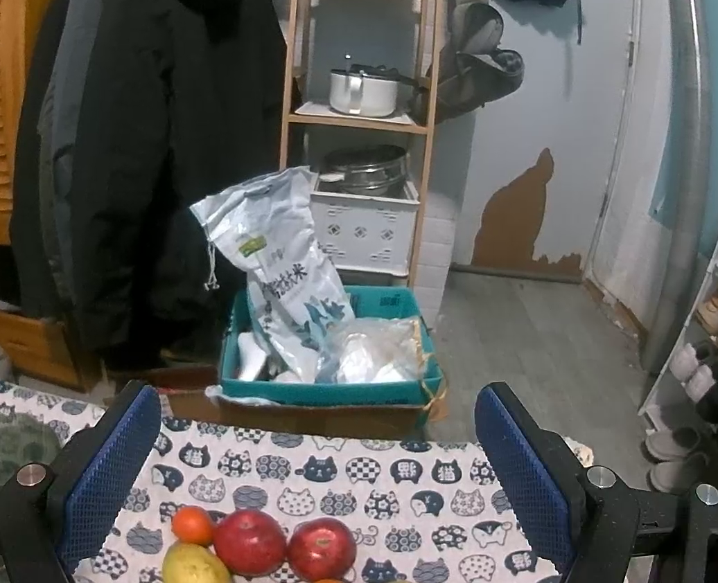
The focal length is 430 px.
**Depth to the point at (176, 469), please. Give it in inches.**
about 17.6 inches

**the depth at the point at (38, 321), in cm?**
about 83.4 centimetres

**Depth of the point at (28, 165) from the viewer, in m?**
about 0.587 metres

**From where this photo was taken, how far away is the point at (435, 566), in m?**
about 0.396 metres

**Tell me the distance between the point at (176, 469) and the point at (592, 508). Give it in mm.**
about 490 millimetres

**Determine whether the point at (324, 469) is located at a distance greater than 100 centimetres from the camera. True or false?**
false

